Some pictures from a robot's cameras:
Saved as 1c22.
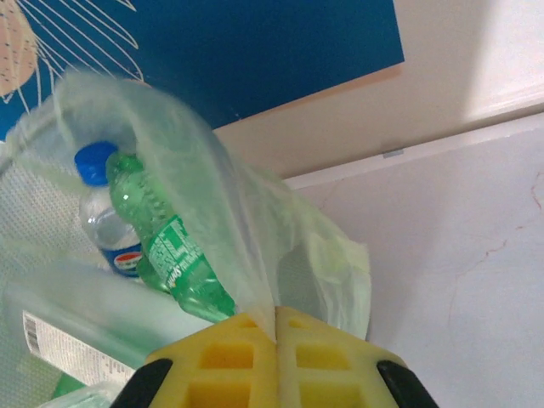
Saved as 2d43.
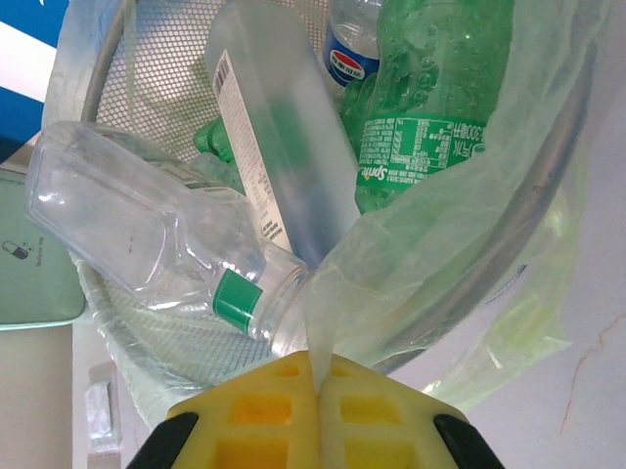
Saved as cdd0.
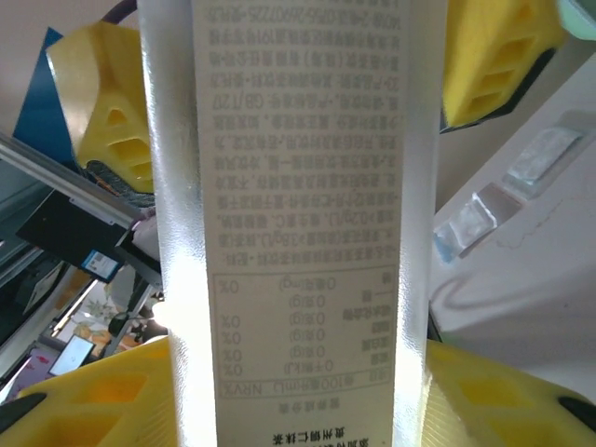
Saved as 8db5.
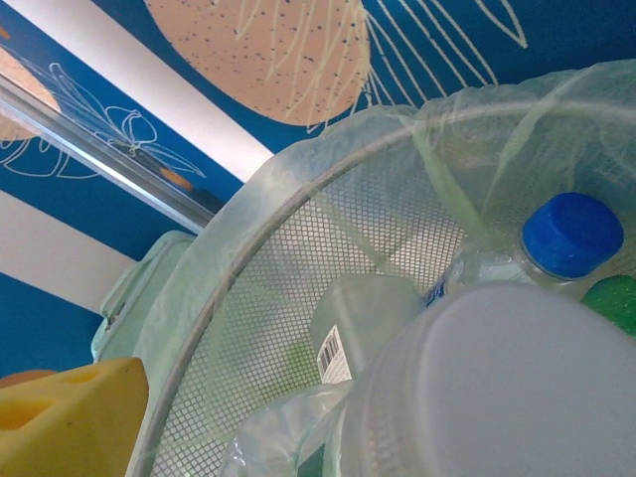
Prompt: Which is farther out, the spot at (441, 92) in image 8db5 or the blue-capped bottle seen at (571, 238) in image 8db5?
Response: The spot at (441, 92) in image 8db5

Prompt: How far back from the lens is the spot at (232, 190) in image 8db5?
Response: 557 mm

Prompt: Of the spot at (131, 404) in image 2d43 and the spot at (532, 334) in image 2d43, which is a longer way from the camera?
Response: The spot at (131, 404) in image 2d43

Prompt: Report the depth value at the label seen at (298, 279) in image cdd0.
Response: 64 mm

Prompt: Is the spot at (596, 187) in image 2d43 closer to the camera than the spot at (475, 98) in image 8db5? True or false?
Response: False

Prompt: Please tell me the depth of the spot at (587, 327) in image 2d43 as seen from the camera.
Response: 311 mm

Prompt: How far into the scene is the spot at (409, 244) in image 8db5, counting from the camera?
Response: 246 mm

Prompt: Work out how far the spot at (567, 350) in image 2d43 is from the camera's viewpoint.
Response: 316 mm

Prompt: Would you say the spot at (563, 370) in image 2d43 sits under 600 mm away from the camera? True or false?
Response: True

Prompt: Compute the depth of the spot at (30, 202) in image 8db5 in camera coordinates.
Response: 605 mm

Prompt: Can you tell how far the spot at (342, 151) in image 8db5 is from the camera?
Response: 217 mm

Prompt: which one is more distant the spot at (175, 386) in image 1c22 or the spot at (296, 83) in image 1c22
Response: The spot at (296, 83) in image 1c22

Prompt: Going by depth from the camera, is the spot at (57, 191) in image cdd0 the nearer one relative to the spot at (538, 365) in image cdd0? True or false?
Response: False

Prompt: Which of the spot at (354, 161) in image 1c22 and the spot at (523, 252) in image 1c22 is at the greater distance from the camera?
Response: The spot at (354, 161) in image 1c22

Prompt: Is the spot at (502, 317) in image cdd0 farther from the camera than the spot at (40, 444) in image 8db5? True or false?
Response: True

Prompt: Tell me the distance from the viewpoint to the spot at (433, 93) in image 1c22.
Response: 321 mm

